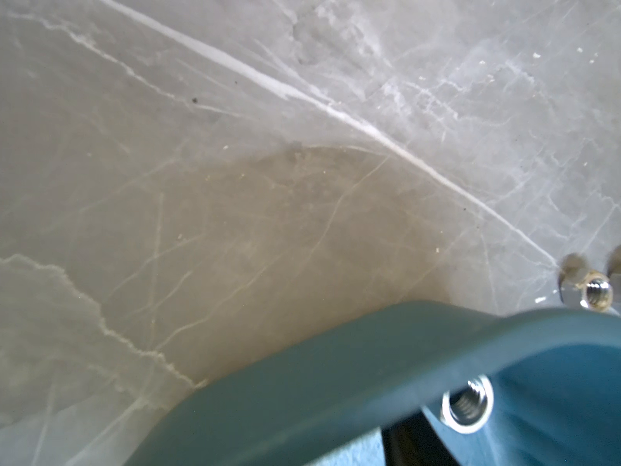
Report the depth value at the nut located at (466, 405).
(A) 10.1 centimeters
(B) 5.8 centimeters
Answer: (A) 10.1 centimeters
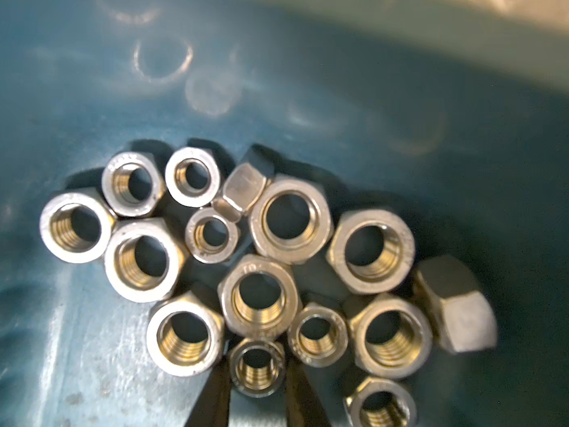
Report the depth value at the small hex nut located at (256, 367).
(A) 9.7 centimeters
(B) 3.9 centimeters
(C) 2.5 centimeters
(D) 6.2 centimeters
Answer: (A) 9.7 centimeters
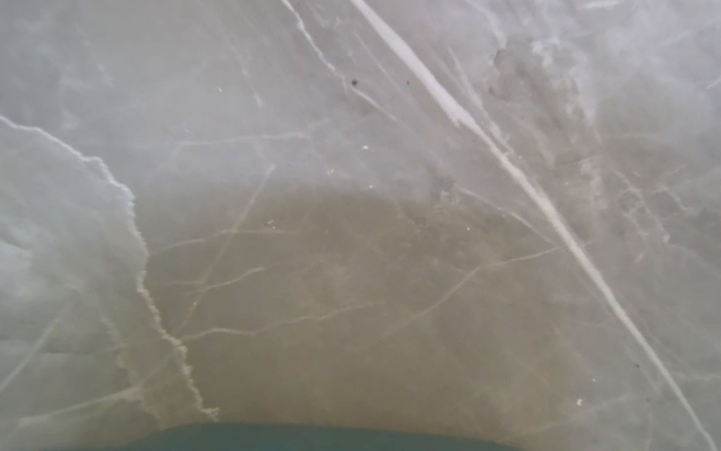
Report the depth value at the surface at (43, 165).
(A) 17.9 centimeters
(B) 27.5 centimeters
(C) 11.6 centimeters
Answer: (C) 11.6 centimeters
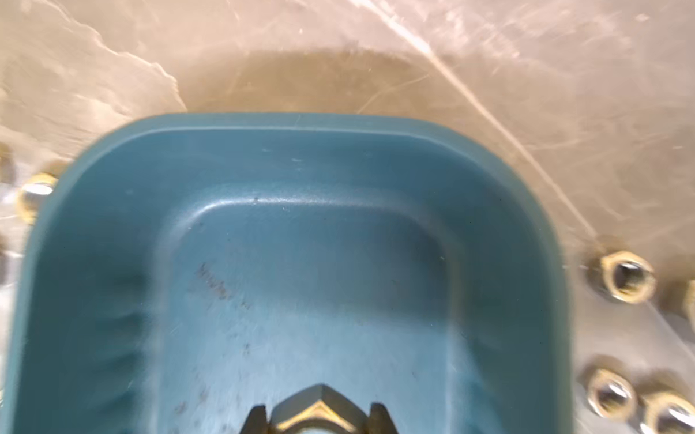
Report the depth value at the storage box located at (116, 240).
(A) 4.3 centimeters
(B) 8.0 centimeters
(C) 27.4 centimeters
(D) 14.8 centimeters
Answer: (D) 14.8 centimeters
